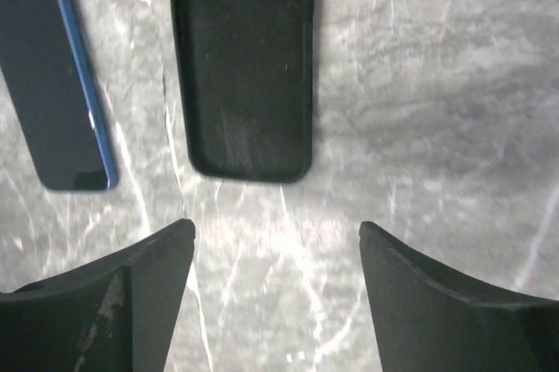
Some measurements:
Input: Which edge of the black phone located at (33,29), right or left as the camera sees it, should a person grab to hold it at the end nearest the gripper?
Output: Right
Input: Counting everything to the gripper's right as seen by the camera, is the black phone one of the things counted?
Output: No
